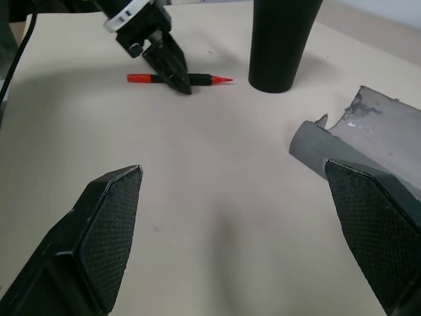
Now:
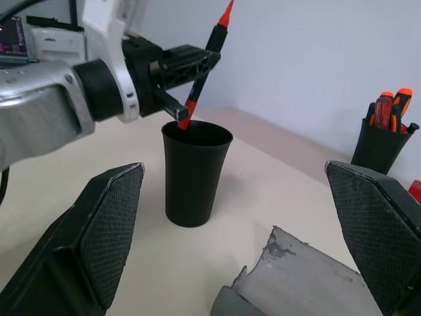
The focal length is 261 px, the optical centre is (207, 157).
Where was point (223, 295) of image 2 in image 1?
[303, 128]
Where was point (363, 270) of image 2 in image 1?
on the gripper
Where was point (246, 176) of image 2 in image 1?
[332, 58]
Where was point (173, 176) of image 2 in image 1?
[261, 34]
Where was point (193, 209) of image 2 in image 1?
[277, 73]
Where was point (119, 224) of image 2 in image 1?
on the gripper
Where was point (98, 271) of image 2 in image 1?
on the gripper
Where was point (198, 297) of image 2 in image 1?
[278, 137]
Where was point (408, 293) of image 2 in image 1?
on the gripper
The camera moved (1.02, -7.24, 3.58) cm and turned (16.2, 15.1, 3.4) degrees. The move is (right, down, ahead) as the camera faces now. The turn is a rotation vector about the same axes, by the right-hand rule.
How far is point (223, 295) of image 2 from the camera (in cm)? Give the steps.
In image 1: (303, 128)
Lens distortion: small
Without the rotation = (303, 128) rotated by (-16.2, -15.1, -3.4) degrees = (231, 199)
Shift in y = 199 - 295 = -96 px
Pixels from centre = 199 - 157 = 42 px
Depth = (focal length * move down - pixels from centre * move ahead) / shift = (261 * (-7.24) - 42 * 3.58) / (-96) = (-1889.64 - 150.36) / (-96) = -2040 / (-96) = 21.2 cm
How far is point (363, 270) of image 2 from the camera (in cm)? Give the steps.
In image 1: it moves with the camera, so can't triangulate
Depth ~ 7.7 cm
